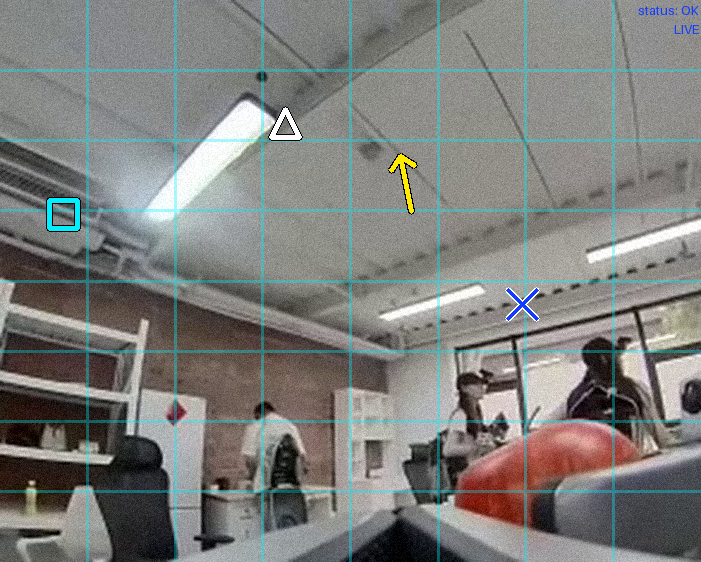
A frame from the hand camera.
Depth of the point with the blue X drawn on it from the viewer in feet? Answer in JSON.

{"result_ft": 12.4}

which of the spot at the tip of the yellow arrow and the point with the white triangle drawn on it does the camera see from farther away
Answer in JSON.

{"result": "spot at the tip of the yellow arrow"}

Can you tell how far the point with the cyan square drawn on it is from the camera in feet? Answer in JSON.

{"result_ft": 6.3}

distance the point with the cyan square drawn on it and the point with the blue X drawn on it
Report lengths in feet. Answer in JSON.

{"result_ft": 13.7}

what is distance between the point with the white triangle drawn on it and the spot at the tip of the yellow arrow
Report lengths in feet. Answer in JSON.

{"result_ft": 2.2}

